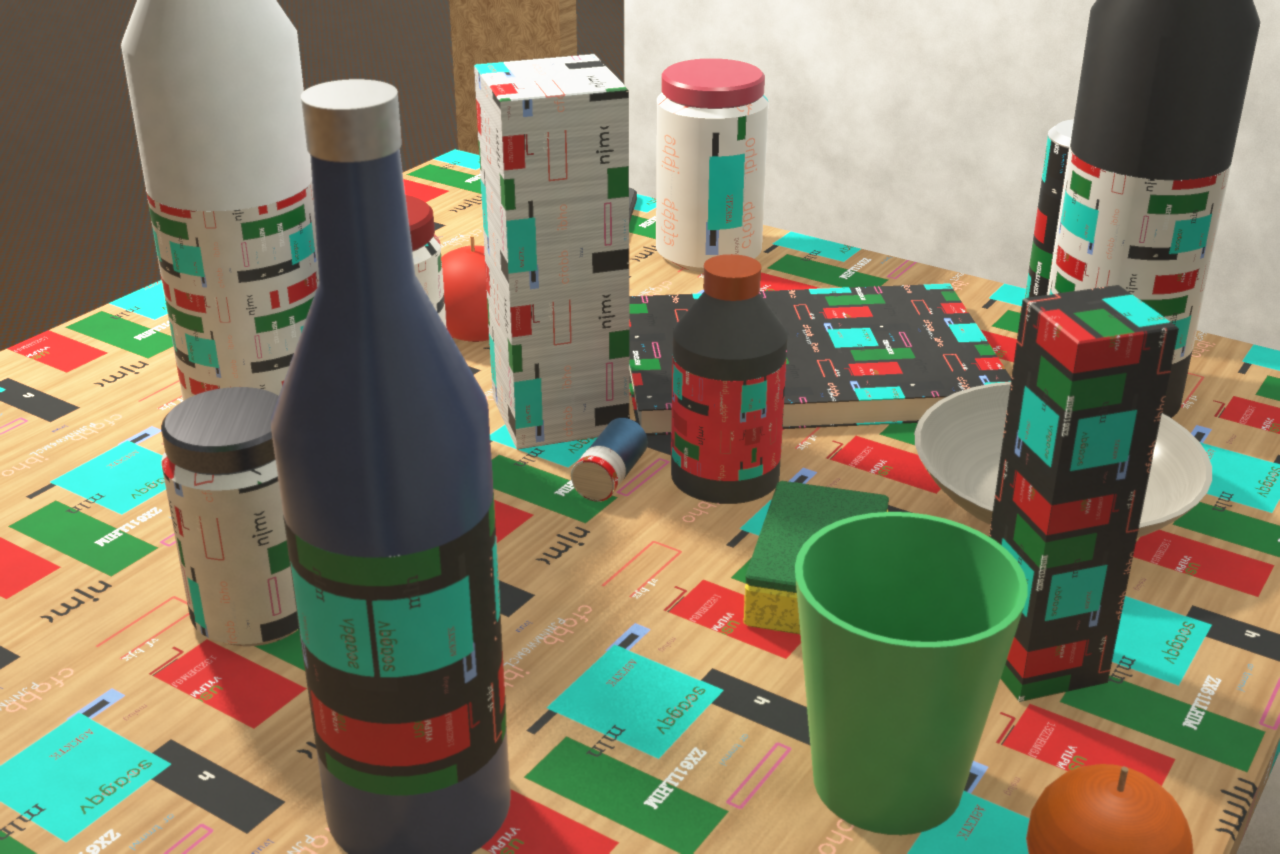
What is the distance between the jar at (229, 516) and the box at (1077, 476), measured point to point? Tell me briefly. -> Somewhere around 36.7 centimeters.
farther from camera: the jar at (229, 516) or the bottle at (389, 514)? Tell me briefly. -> Probably the jar.
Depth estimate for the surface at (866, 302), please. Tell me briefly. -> It's 100.2 centimeters away.
